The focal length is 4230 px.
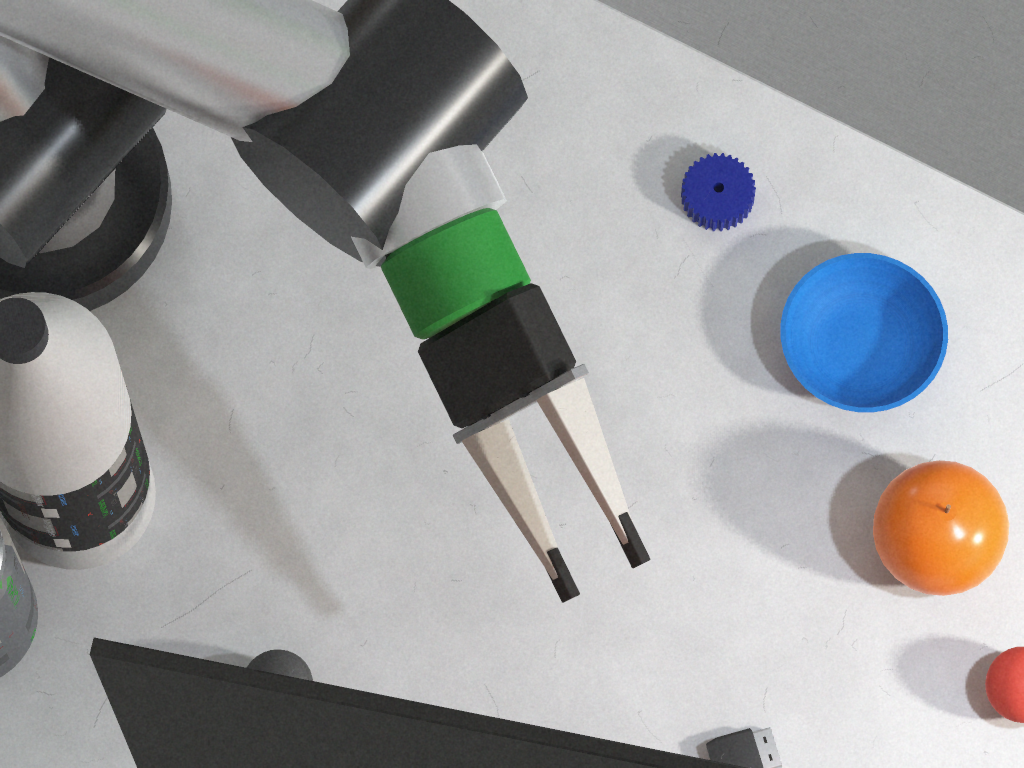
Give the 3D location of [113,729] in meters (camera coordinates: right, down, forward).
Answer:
(-0.223, 0.193, 2.364)

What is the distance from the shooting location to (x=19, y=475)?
2.211 meters

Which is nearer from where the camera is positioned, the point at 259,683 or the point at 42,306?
the point at 259,683

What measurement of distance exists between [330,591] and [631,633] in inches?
6.75

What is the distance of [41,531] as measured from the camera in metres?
2.318

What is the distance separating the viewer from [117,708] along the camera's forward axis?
1.981 metres

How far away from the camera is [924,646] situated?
2377 millimetres

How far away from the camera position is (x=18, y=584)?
228.9cm

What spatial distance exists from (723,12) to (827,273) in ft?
2.877

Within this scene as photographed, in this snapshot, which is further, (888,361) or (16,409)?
(888,361)

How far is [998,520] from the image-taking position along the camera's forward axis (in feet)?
7.672

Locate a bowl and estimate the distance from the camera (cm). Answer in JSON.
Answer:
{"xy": [864, 332], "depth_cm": 242.7}

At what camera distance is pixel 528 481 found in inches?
89.22

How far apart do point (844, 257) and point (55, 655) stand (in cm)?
50.2

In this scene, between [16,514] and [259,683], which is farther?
[16,514]

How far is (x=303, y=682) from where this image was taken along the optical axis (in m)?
1.875

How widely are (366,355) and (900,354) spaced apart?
0.306 meters

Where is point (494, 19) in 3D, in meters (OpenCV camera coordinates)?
(-0.010, -0.215, 2.490)
